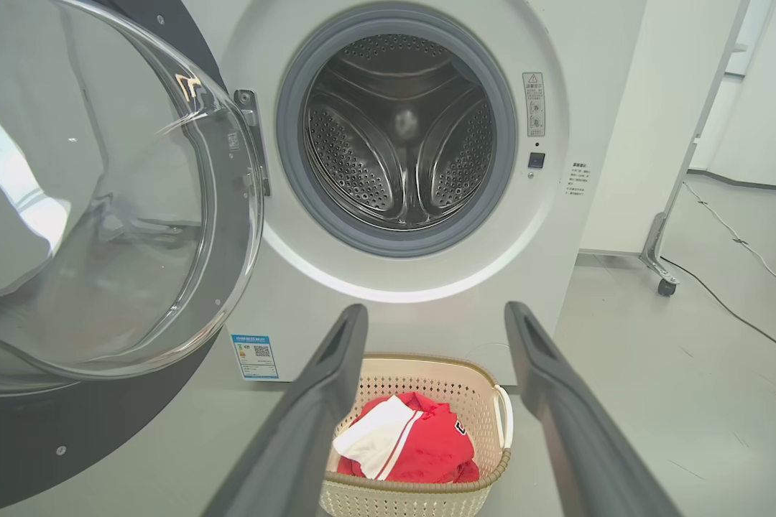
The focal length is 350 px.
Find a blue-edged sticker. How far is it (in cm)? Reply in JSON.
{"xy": [252, 345], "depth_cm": 62.5}
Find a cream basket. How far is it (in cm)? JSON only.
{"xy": [453, 381], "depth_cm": 60.7}
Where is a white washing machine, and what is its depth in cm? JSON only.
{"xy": [437, 103], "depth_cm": 53.7}
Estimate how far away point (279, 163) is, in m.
0.51
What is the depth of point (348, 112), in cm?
54.8
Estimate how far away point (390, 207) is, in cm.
54.9
